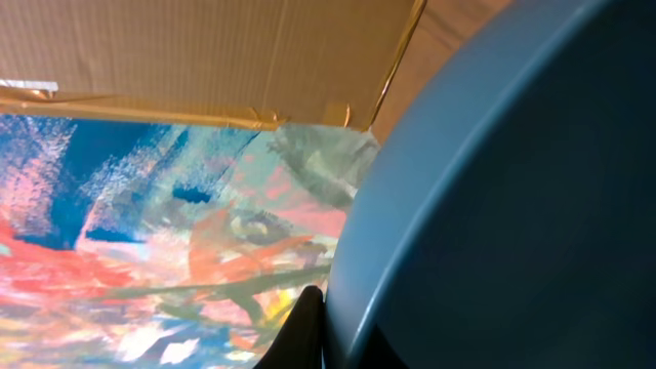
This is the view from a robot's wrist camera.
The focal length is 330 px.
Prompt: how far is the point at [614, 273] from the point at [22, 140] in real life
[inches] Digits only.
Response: 23.4

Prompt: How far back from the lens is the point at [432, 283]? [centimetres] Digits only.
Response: 12.6

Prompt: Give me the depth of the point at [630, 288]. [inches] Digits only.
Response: 6.1

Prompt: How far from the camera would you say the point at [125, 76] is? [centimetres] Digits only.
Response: 40.0

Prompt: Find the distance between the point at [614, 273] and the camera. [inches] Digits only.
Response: 6.1

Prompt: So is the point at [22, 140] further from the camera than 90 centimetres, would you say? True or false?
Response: False.

